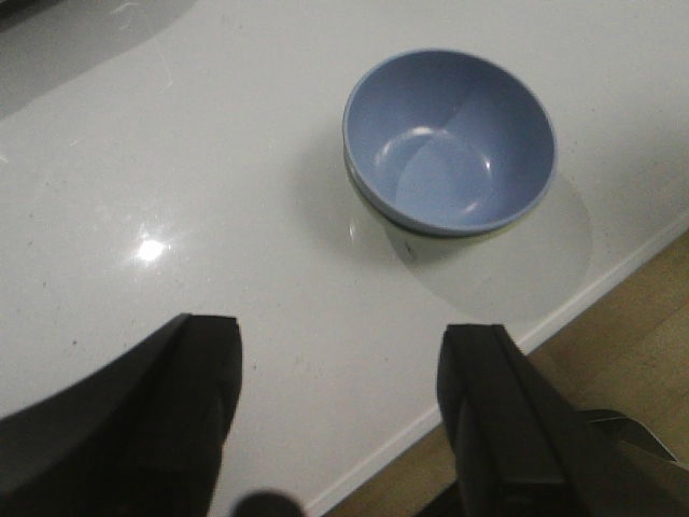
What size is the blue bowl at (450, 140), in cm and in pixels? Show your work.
Real span ≈ 12.8 cm
Opposite edges: (345, 142), (553, 142)
Span in pixels = 553 − 345 = 208 px
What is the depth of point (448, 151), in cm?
38.5
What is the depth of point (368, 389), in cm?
33.5
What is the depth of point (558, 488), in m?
0.072
